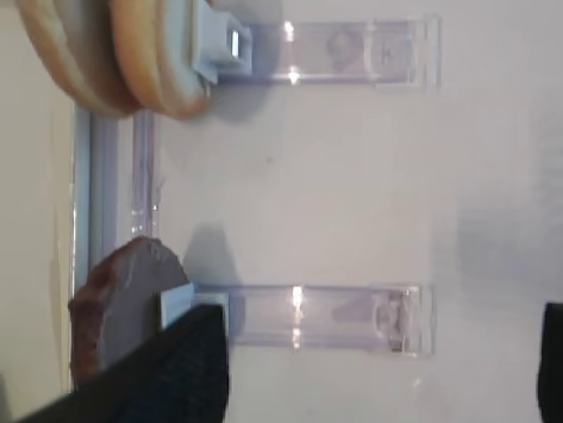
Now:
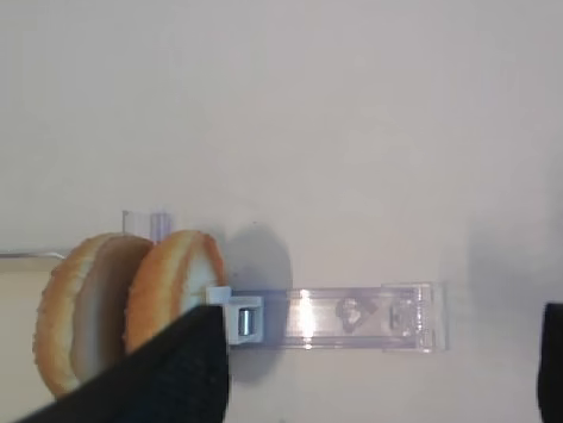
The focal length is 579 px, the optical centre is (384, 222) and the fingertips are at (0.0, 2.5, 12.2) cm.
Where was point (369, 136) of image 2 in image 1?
out of view
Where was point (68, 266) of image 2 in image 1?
out of view
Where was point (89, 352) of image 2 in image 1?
[74, 0]
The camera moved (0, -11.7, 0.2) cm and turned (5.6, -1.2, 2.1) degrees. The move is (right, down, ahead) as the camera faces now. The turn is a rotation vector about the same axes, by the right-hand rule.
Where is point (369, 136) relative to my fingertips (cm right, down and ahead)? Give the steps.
Same point in image 1: out of view, so can't triangulate
Depth by eye ~ 34.0 cm
Right of the camera = (x - centre x) * depth / focal length = (369 - 384) * 34.0 / 579 = -0.9 cm
Down from the camera = (y - centre y) * depth / focal length = (136 - 222) * 34.0 / 579 = -5.1 cm
From the fingertips = (right, down, depth) - fingertips = (-0.9, -5.1, 34.0) - (0.0, 2.5, 12.2) = (-0.9, -7.6, 21.8) cm
Between the fingers? no
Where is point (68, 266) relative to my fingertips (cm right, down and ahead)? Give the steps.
Same point in image 1: out of view, so can't triangulate
Depth by eye ~ 25.4 cm
Right of the camera ~ -13.7 cm
Down from the camera ~ 1.9 cm
From the fingertips = (right, down, depth) - fingertips = (-13.7, 1.9, 25.4) - (0.0, 2.5, 12.2) = (-13.7, -0.6, 13.2) cm
Between the fingers? no
